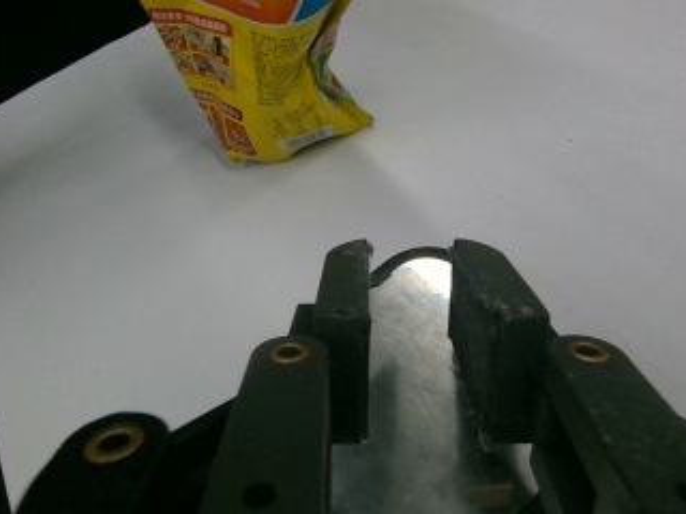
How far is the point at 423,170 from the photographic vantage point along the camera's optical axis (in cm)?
26.1

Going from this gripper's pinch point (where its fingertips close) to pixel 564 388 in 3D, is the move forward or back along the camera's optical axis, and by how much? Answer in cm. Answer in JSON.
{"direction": "back", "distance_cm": 4.8}

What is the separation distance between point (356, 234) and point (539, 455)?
183mm

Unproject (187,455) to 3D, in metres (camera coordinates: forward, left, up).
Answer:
(0.066, 0.022, -0.028)

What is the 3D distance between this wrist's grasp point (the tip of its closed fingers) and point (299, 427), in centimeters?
5.9

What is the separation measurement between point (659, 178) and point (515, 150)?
71mm

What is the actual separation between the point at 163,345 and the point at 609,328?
0.693 feet

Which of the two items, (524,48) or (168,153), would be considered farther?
(168,153)

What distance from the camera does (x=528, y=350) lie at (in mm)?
77

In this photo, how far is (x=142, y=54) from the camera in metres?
0.426

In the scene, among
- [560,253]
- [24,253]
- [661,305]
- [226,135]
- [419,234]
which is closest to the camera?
[661,305]

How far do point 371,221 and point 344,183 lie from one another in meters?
0.035

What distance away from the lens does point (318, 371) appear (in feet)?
0.224

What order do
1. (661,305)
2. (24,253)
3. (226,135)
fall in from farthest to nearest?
(24,253) → (226,135) → (661,305)

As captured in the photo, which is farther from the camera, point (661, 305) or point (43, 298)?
point (43, 298)

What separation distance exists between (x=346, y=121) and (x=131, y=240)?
0.151 metres

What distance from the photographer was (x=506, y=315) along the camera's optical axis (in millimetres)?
76

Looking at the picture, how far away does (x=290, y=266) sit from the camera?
25.0 cm

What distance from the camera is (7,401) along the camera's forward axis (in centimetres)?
25.2

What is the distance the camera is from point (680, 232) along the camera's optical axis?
19.8cm

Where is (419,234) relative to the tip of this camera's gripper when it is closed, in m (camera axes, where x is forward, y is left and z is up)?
(0.127, -0.023, 0.020)

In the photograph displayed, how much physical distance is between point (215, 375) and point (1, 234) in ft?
0.714

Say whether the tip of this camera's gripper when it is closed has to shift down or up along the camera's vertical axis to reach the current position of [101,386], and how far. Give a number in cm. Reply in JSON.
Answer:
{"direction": "down", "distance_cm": 5.7}

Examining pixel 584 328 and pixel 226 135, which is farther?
pixel 226 135

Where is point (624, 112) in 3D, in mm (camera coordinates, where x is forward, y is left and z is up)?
(244, -155, 79)

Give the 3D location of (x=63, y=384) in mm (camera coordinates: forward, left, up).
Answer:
(249, 144, -66)

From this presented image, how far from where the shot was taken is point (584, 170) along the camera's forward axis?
23.1 cm
